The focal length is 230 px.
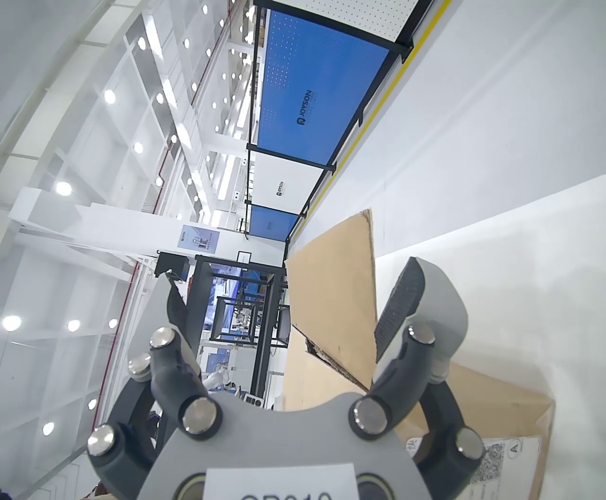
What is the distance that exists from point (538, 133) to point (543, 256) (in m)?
0.88

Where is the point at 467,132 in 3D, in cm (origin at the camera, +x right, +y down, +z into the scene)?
(77.8, -55.1, 101.1)

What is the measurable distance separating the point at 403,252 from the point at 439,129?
3.905ft

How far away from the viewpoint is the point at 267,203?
145.97 inches

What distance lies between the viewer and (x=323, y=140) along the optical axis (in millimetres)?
2541

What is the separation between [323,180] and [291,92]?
49.77 inches

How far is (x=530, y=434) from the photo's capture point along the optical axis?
150 millimetres

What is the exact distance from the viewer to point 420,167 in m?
1.31

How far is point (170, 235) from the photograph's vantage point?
400.3cm

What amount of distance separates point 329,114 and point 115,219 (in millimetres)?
3902

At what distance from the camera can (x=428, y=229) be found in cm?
115.5

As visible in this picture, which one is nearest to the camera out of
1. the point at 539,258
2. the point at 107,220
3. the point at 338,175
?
the point at 539,258

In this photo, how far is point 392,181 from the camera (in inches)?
62.16

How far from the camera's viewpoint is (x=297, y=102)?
2.17 m

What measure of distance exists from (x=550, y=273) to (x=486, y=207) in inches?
34.18

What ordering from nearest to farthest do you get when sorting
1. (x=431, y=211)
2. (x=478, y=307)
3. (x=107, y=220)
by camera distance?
(x=478, y=307) < (x=431, y=211) < (x=107, y=220)

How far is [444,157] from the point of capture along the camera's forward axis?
113.0cm

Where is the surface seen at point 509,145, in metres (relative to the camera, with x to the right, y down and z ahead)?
(0.786, -0.398, 0.801)

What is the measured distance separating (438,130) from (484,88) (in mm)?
282

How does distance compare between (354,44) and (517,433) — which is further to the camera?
(354,44)

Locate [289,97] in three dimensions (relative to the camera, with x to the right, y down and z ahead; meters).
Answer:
(-0.097, -1.462, 2.117)

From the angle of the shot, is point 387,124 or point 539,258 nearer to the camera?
point 539,258

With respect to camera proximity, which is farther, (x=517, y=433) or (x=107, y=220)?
(x=107, y=220)
